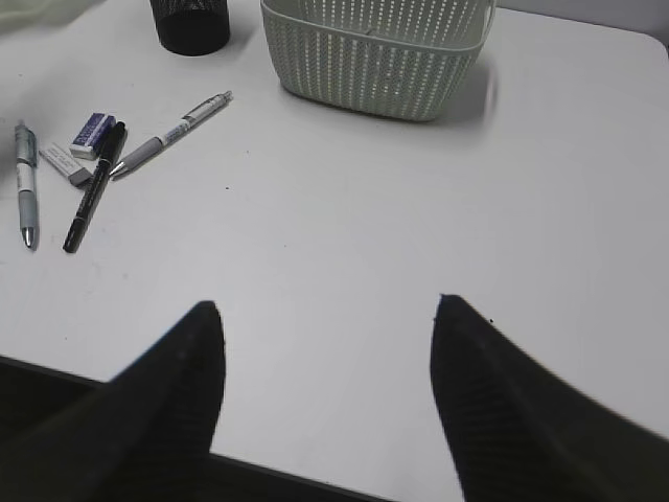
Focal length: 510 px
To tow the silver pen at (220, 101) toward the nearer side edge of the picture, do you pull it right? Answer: no
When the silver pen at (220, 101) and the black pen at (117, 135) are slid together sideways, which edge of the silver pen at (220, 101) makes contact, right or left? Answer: left
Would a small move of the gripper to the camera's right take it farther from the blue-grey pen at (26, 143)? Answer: yes
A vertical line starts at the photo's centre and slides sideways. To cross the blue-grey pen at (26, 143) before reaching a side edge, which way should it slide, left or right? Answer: left
